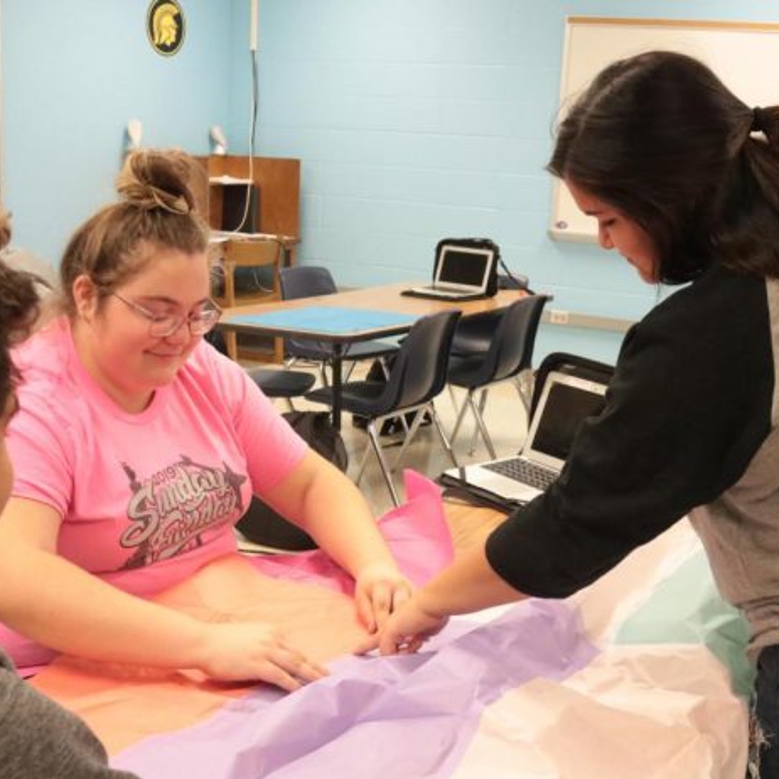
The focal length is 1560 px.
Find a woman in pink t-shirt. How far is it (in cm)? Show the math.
Position in the image: (149, 461)
Edges: (128, 162), (169, 663)
Size in the image = √((169 - 128)² + (663 - 162)²) = 503 px
True size ≈ 60.1 cm
Distance from the camera = focal length · true size / size in the image = 1560 · 60.1 / 503 = 186.4 cm
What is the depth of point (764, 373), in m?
1.473
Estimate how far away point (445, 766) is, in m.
1.574
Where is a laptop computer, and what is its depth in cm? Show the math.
Position in the image: (540, 442)
Edges: (489, 496), (596, 383)
Size in the image = √((596 - 489)² + (496 - 383)²) = 156 px
True size ≈ 24.9 cm
Distance from the camera = focal length · true size / size in the image = 1560 · 24.9 / 156 = 249.0 cm
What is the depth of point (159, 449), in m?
1.914
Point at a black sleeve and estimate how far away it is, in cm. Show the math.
Position in the image: (651, 440)
Edges: (526, 592), (766, 292)
Size in the image = √((766 - 526)² + (592 - 292)²) = 384 px
True size ≈ 37.0 cm
Distance from the camera = focal length · true size / size in the image = 1560 · 37.0 / 384 = 150.3 cm
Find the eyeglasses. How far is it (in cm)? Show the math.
Position in the image: (174, 322)
Edges: (110, 294), (214, 324)
Size in the image = √((214 - 110)² + (324 - 294)²) = 108 px
True size ≈ 13.3 cm
Distance from the camera = focal length · true size / size in the image = 1560 · 13.3 / 108 = 192.1 cm
